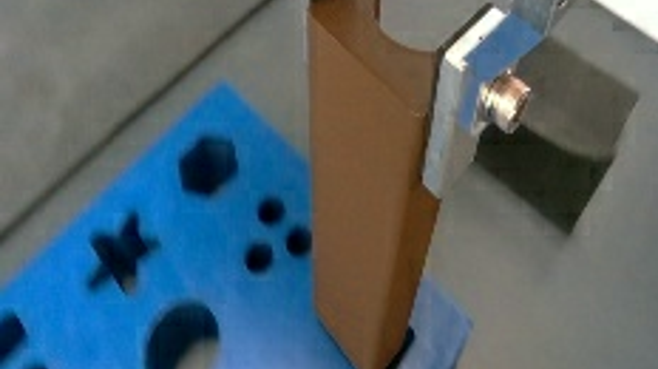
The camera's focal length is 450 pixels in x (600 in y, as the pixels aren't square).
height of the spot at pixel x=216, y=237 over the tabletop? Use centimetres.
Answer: About 4.9 centimeters
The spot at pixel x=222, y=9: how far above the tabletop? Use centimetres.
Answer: About 1.7 centimeters
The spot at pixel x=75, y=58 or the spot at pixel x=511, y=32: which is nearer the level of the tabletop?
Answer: The spot at pixel x=75, y=58
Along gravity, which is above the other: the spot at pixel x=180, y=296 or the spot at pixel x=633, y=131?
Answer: The spot at pixel x=180, y=296
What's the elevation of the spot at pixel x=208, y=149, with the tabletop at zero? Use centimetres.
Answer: About 3.6 centimeters
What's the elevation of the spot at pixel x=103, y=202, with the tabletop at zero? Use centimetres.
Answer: About 4.8 centimeters
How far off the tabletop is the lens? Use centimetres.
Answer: About 29.7 centimeters
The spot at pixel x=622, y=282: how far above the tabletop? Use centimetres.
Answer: About 0.0 centimeters
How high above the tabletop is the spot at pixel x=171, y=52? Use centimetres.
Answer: About 1.7 centimeters
